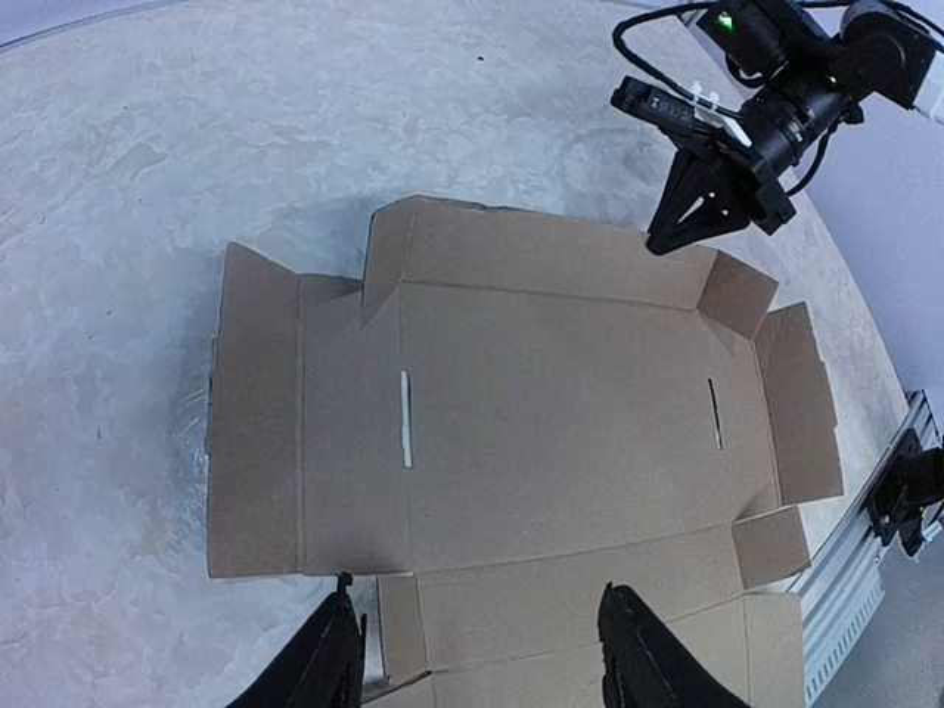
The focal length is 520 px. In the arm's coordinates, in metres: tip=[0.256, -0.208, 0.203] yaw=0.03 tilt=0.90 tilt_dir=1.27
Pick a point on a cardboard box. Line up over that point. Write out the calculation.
Cardboard box: pixel (546, 412)
Where the gripper would land: (348, 572)
Gap right in the image ≈ 0.124 m
Gap up in the image ≈ 0.100 m
Image right, in the arm's axes = (cos(yaw), sin(yaw)) = (cos(0.03), sin(0.03)) = (1.000, 0.030)
Image up, in the arm's axes = (-sin(yaw), cos(yaw)) = (-0.030, 1.000)
Move = gap right · image right + gap up · image up = 0.124 · (1.000, 0.030) + 0.100 · (-0.030, 1.000) = (0.121, 0.104) m
Goal = tip + move = (0.256, -0.208) + (0.121, 0.104) = (0.377, -0.104) m
Distance to move = √(0.121² + 0.104²) = 0.160 m
Lined up before the move (within 0.02 m)? 0.160 ≥ 0.02, so no
